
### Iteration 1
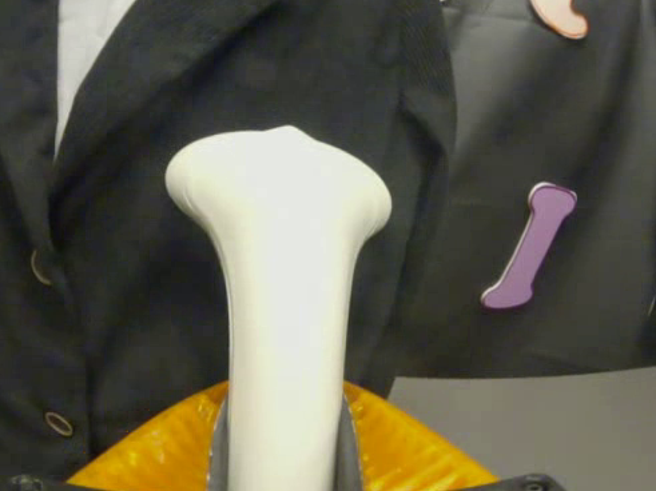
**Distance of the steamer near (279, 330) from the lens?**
124 mm from the camera.

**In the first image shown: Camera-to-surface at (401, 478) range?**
Somewhere near 86 mm.


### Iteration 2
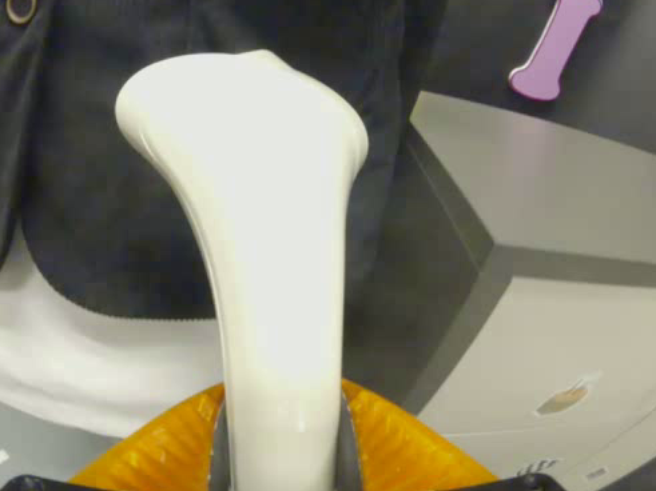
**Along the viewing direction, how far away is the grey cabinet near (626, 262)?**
Approximately 159 mm.

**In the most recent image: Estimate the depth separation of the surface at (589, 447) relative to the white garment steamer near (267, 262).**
The surface at (589, 447) is 162 mm farther back.

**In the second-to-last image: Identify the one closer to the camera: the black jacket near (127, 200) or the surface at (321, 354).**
the surface at (321, 354)

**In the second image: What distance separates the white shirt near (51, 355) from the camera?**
Around 245 mm.

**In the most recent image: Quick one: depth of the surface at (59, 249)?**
It's 209 mm away.

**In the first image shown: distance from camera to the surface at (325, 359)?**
The surface at (325, 359) sits about 124 mm away.

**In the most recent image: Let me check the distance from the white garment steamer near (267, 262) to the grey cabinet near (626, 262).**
Roughly 156 mm.

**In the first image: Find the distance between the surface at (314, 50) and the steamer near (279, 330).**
They're about 172 mm apart.

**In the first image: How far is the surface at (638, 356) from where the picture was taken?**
It's roughly 801 mm from the lens.

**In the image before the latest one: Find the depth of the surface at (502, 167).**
About 726 mm from the camera.

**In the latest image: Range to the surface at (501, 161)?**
It's 244 mm away.

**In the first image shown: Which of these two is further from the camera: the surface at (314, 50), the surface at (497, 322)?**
Probably the surface at (497, 322).

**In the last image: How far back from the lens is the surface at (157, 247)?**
Around 218 mm.

